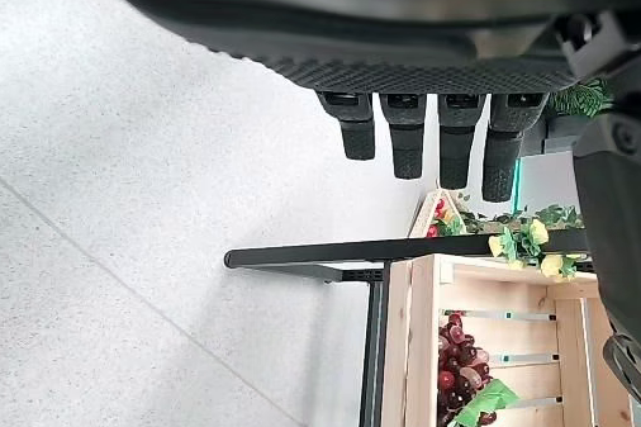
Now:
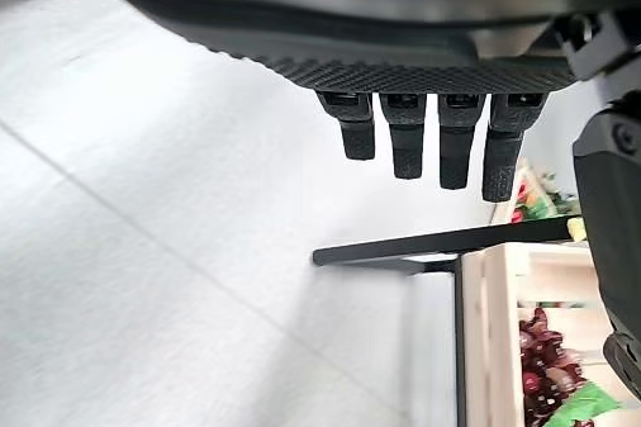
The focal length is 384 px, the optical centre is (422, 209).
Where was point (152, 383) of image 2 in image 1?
[30, 385]
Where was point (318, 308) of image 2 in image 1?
[227, 313]
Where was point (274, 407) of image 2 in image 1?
[167, 417]
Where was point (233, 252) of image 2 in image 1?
[139, 247]
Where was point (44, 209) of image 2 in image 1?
out of view
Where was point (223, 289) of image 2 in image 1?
[123, 286]
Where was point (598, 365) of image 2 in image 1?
[495, 373]
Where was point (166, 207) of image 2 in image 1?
[68, 190]
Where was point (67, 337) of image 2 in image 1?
out of view
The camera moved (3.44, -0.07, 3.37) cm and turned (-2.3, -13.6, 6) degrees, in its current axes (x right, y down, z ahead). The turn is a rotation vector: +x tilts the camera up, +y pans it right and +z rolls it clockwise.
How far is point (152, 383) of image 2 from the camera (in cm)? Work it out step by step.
Same point in image 1: (30, 385)
Lens distortion: too large to triangulate
Depth ≈ 45.7 cm
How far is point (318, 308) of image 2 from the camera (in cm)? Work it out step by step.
Same point in image 1: (227, 313)
Lens distortion: small
With the camera's turn undone = (227, 313) rotated by (2.3, 13.6, -6) degrees = (342, 302)
Shift in x = 342 - 318 = 24 px
Pixels from centre = 342 - 422 = -80 px
Depth = (focal length × move right - pixels from centre × move ahead) / shift = (384 × 3.44 - (-80) × 3.37) / 24 = (1320.96 - (-269.6)) / 24 = 1590.56 / 24 = 66.3 cm
